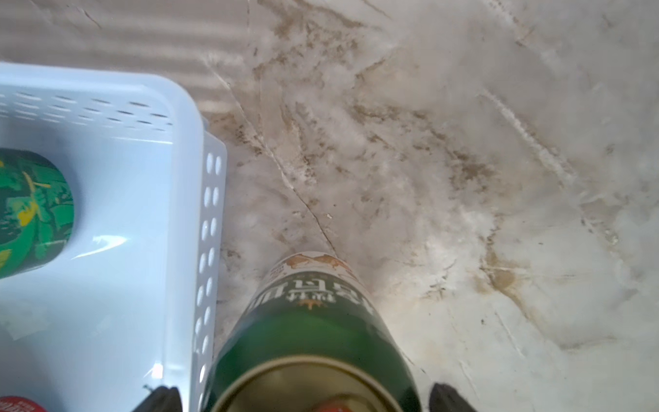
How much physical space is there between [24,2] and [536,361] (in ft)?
1.173

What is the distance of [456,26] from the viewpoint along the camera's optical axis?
0.620 ft

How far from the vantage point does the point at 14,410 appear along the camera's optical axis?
17.2 cm

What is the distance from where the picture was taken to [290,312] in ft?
0.302

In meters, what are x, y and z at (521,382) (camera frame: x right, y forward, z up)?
(0.111, 0.198, -0.096)

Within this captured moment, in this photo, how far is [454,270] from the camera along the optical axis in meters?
0.194

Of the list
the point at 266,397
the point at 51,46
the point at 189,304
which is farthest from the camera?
the point at 51,46

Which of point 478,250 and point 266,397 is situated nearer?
point 266,397

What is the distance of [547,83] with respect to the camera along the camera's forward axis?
0.191 m

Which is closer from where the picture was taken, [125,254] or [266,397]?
[266,397]

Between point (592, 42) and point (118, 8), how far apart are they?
0.265 m

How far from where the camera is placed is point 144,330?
0.614ft

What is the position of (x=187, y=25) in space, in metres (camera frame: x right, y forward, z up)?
(-0.082, 0.185, 0.096)

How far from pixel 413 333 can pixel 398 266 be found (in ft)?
0.126

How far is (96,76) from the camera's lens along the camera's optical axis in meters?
0.104

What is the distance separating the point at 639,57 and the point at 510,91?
0.226ft

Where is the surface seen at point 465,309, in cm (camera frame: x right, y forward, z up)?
(7.8, 19.5, -5.6)

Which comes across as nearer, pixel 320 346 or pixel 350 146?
pixel 320 346

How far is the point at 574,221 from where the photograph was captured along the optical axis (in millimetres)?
195

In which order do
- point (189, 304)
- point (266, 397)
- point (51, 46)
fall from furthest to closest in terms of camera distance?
point (51, 46), point (189, 304), point (266, 397)

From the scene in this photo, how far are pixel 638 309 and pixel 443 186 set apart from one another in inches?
5.04

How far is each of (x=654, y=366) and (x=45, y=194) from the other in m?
0.348

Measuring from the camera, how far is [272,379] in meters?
0.078
